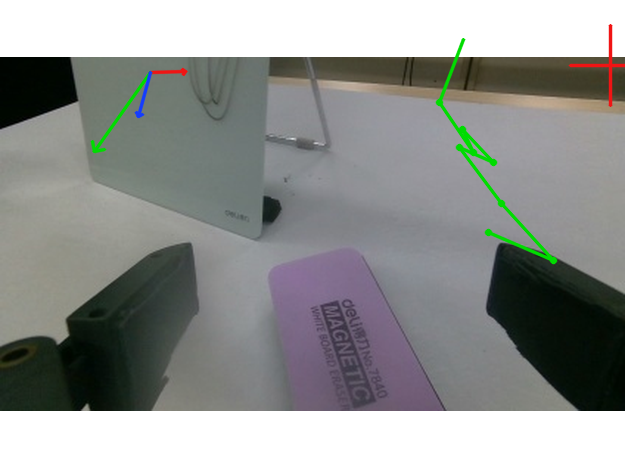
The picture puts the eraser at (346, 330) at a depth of 0.135 m.
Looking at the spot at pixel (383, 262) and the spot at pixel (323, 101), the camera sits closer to the spot at pixel (383, 262).
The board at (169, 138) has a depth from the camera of 0.239 m.
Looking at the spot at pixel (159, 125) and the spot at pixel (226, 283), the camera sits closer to the spot at pixel (226, 283).
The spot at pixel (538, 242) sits 0.199 m from the camera.
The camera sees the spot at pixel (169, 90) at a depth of 0.224 m.
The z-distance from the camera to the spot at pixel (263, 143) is 0.198 m.
